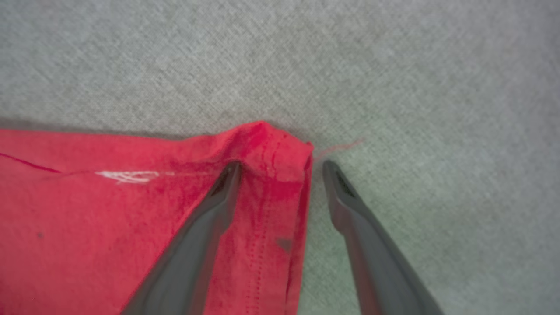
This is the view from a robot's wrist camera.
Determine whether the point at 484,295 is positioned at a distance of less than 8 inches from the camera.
Yes
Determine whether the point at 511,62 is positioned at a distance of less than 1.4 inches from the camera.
No
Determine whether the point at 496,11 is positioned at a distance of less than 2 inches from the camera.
No
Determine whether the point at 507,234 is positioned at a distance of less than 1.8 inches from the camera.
No
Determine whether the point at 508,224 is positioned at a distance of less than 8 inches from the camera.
Yes
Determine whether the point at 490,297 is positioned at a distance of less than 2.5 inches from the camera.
No
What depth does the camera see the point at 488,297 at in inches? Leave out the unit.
4.3
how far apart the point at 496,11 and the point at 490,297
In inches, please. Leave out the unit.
5.6
